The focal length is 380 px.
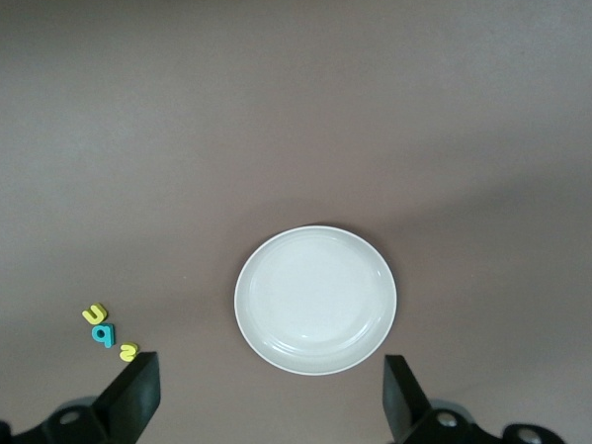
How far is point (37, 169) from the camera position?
0.456m

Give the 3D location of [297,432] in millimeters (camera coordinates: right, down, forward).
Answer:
(3, 299, 538)

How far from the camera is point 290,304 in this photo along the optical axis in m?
0.489

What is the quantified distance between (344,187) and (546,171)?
0.794 ft

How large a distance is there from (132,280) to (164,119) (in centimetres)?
20.6

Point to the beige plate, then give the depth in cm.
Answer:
(315, 300), 48.8 cm

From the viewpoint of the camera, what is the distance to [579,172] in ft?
1.478

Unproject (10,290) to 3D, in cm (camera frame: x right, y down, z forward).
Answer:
(-36.8, 8.8, 49.2)

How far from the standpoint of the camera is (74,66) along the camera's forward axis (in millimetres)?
429

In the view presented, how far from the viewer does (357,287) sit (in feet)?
1.583

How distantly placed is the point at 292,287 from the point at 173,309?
15.7cm

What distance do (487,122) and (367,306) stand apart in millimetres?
263

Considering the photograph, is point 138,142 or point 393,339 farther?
point 393,339

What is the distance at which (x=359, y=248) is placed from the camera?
46.5 centimetres

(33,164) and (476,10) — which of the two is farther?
(33,164)

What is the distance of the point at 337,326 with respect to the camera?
1.626 ft

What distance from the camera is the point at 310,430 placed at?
53.8 centimetres
